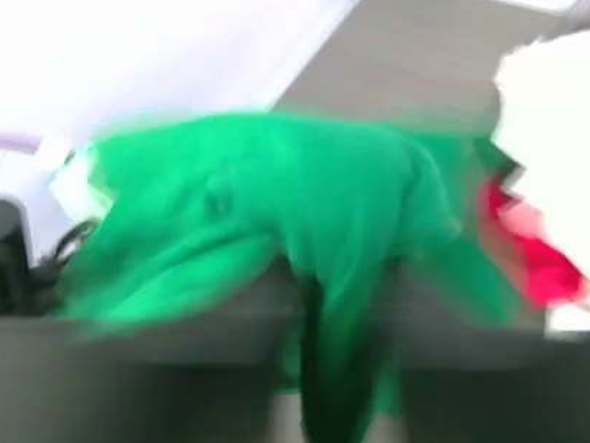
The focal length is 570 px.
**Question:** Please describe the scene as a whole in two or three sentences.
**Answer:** A bright green, crumpled fabric occupies the centre of a heavily blurred view. A white item and something red are visible at the right, while a black object appears at the left edge. The background is pale at the upper left and grey towards the top, and the lower part of the view is dark and indistinct.

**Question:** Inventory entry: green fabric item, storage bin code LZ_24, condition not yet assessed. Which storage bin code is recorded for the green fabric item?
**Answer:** Storage bin code LZ_24.

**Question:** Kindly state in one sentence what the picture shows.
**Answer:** The picture shows a blurred, close view of a bright green piece of fabric, with white, red and dark items partly visible around it.

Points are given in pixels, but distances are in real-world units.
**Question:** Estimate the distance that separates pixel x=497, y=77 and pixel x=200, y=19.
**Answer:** approx. 421 mm

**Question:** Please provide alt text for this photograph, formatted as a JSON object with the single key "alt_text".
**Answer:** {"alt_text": "Blurred close-up of crumpled green fabric, with white and red items at the right and a dark object at the left"}

